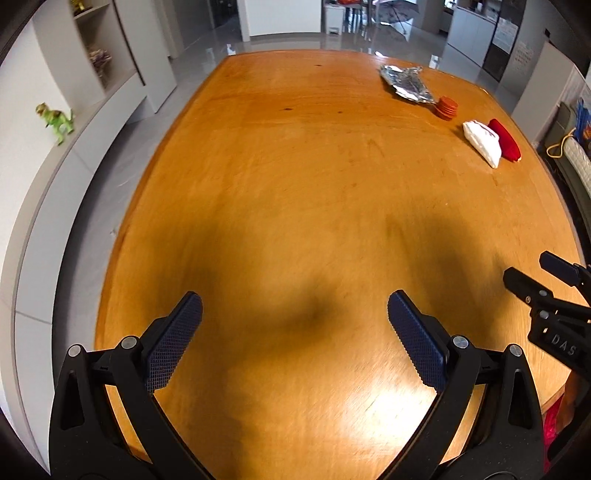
(1) Could you check if the wooden table @ (295, 222) is closer to the camera than 3 inches? Write 1 for yes and 0 for no.
Solution: 0
(2) What's the distance between the foil wrapper @ (406, 83) and the wooden table @ (295, 222)? [inches]
Solution: 13.5
(3) Would you say the spot at (344, 125) is behind the foil wrapper @ (406, 83), depth-wise, from the camera's view? Write 1 for yes and 0 for no.
Solution: 0
(4) Which is nearer in depth, the spot at (185, 254) or the spot at (427, 79)?
Solution: spot at (185, 254)
